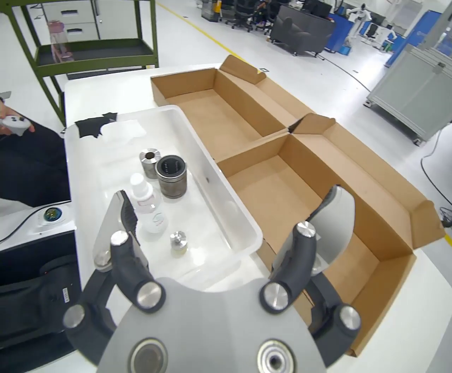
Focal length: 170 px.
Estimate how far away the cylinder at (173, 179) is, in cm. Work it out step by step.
Actual size ~ 8.0 cm
Edges: (168, 155), (178, 197)
Size in pixels = sqrt((178 - 168)**2 + (197 - 155)**2) = 43 px
Distance from the camera = focal length * actual size / size in pixels = 170 * 8.0 / 43 = 31.6 cm
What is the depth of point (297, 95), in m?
1.98
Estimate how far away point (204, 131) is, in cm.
44.7
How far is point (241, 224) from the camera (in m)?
0.23
